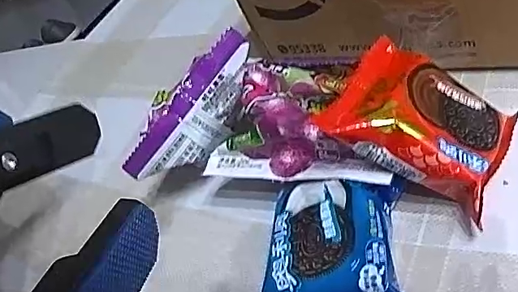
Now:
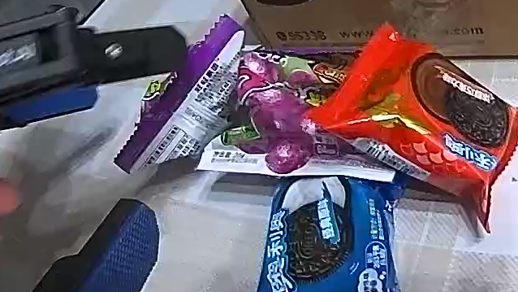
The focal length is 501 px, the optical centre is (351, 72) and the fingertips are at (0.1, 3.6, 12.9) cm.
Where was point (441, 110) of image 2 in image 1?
[436, 116]
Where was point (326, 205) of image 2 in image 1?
[328, 206]
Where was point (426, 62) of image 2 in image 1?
[421, 72]
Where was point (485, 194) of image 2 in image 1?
[478, 195]
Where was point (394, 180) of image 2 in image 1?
[391, 183]
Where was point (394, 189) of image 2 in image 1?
[392, 192]
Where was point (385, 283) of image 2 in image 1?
[384, 278]
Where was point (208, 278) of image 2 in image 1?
[213, 277]
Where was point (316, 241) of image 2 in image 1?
[318, 240]
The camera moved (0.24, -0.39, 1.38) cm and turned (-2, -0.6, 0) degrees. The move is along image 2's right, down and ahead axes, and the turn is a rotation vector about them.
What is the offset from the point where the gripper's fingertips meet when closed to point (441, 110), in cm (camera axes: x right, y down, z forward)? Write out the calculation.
In image 1: (436, 116)
Lens distortion: small
Without the rotation = (436, 116) rotated by (2, 0.6, 0) degrees = (441, 98)
Disparity in y = 98 - 110 = -12 px
Pixels from centre = 98 - 72 = 26 px
Depth = (focal length * move down - pixels from centre * move ahead) / disparity = (501 * (-0.39) - 26 * 1.38) / (-12) = (-195.39 - 35.88) / (-12) = -231.27 / (-12) = 19.3 cm
Right of the camera = (x - centre x) * depth / focal length = (441 - 351) * 19.3 / 501 = 3.5 cm
Down from the camera = (y - centre y) * depth / focal length = (110 - 72) * 19.3 / 501 = 1.5 cm
Offset = (right, down, depth) - fingertips = (3.5, 1.5, 19.3) - (0.1, 3.6, 12.9) = (3.4, -2.1, 6.4) cm
Between the fingers? no
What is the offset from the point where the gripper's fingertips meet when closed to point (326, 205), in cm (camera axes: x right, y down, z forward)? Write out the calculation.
In image 1: (328, 206)
Lens distortion: small
Without the rotation = (328, 206) rotated by (2, 0.6, 0) degrees = (333, 187)
Disparity in y = 187 - 205 = -18 px
Pixels from centre = 187 - 72 = 115 px
Depth = (focal length * move down - pixels from centre * move ahead) / disparity = (501 * (-0.39) - 115 * 1.38) / (-18) = (-195.39 - 158.7) / (-18) = -354.09 / (-18) = 19.7 cm
Right of the camera ~ -1.0 cm
Down from the camera ~ 5.4 cm
Offset = (right, down, depth) - fingertips = (-1.0, 5.4, 19.7) - (0.1, 3.6, 12.9) = (-1.1, 1.8, 6.8) cm
Between the fingers? no
